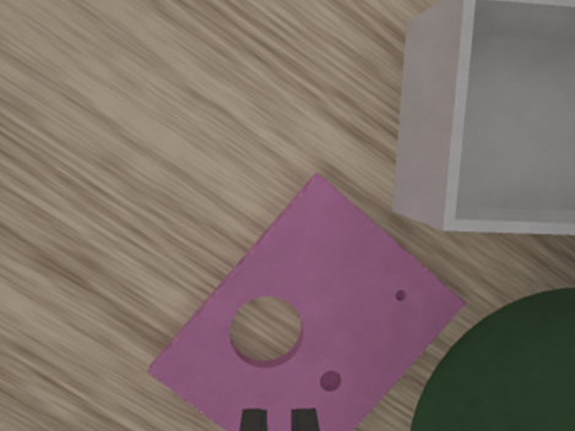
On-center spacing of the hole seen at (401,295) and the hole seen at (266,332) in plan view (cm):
6.8
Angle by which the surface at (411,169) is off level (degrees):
90
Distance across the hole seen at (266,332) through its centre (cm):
3.6
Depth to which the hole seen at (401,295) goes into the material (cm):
0.5
